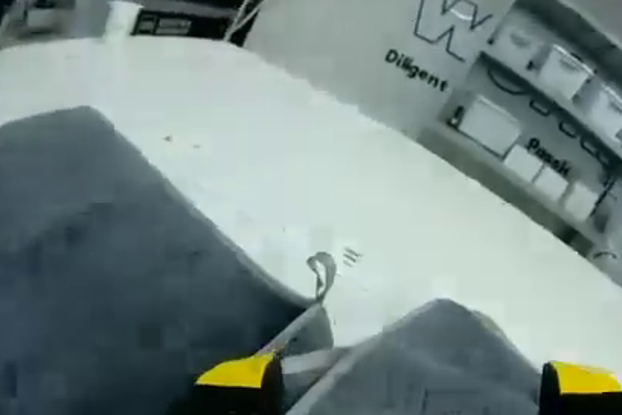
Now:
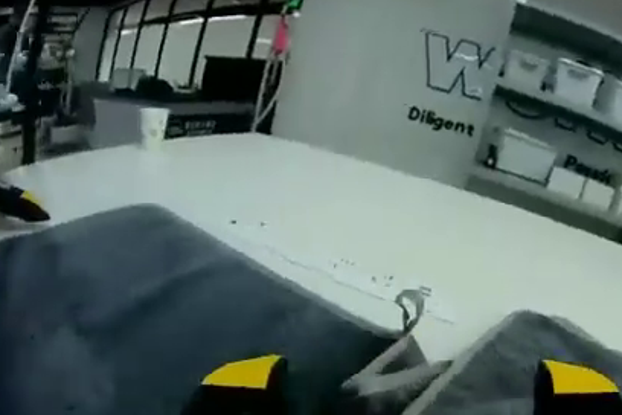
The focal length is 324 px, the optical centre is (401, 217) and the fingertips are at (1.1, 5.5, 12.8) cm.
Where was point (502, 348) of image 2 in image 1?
[416, 342]
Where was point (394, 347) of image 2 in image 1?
[302, 317]
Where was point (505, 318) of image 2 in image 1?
[423, 304]
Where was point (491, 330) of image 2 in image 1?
[407, 316]
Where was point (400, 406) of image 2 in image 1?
[299, 392]
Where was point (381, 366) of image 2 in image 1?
[288, 339]
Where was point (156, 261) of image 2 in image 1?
[78, 182]
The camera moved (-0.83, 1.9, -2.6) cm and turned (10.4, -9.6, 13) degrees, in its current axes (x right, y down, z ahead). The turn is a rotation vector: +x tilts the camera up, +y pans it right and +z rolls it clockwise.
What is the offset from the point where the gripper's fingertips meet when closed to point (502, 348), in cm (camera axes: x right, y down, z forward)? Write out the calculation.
Same point in image 1: (416, 342)
Lens distortion: too large to triangulate
Depth ≈ 22.2 cm
Right of the camera ≈ 7.6 cm
Down from the camera ≈ 9.9 cm
From the fingertips = (right, down, depth) − fingertips = (7.6, 9.9, 22.2) − (1.1, 5.5, 12.8) = (6.5, 4.4, 9.4) cm
Between the fingers? no
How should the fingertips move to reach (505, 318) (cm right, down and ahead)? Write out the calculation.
Same point in image 1: (423, 304)
Lens distortion: too large to triangulate
Depth ≈ 27.8 cm
Right of the camera ≈ 9.5 cm
Down from the camera ≈ 9.3 cm
From the fingertips = (right, down, depth) − fingertips = (9.5, 9.3, 27.8) − (1.1, 5.5, 12.8) = (8.4, 3.8, 15.0) cm
Between the fingers? no
